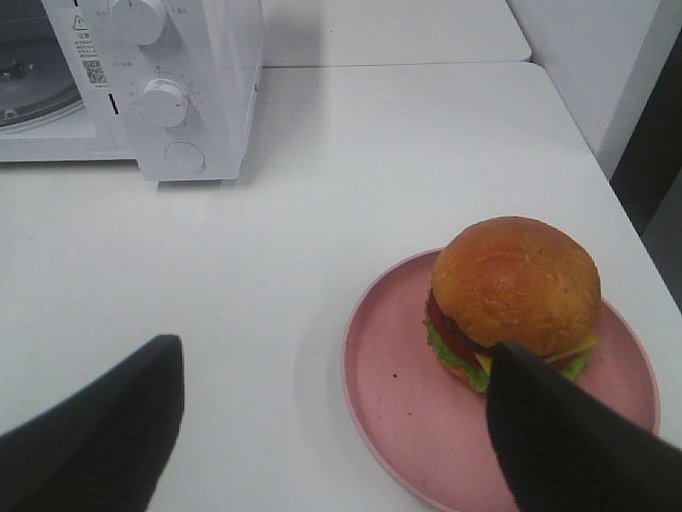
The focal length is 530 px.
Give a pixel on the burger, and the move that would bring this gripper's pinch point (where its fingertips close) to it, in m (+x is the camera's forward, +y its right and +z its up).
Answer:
(514, 300), offset (0.204, 0.104, -0.007)

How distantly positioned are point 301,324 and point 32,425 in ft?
1.12

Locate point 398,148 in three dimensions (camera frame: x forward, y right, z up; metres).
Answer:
(0.565, 0.060, 0.093)

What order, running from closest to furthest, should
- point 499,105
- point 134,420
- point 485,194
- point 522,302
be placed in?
1. point 134,420
2. point 522,302
3. point 485,194
4. point 499,105

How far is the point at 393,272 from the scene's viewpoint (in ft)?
1.38

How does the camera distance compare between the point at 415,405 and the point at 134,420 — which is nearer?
the point at 134,420

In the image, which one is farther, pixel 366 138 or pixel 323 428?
pixel 366 138

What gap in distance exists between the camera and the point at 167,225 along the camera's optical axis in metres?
0.49

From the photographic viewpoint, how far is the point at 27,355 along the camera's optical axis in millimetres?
401

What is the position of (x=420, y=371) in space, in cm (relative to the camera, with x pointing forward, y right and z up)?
(38.2, 5.6, -9.7)

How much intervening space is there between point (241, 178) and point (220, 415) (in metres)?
0.25

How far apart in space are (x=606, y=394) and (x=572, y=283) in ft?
0.36

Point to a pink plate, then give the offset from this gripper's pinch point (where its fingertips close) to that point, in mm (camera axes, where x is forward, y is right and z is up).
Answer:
(394, 385), offset (254, 37, -73)

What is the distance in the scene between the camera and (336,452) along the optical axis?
34.7 centimetres

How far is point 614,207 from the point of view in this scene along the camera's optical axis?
1.636 feet

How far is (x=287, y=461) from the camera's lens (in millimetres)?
343

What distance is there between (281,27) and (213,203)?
36.1cm

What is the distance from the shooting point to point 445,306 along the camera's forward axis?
356mm

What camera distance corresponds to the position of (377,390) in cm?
37.2
